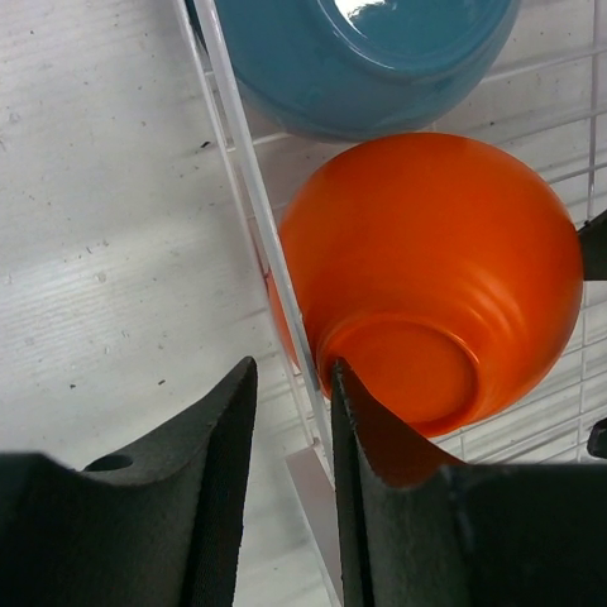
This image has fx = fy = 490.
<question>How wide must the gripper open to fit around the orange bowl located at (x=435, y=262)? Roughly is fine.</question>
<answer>90 mm</answer>
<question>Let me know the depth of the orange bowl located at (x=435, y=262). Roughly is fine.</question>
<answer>138 mm</answer>
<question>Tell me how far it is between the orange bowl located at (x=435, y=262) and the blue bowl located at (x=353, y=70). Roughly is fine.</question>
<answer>59 mm</answer>
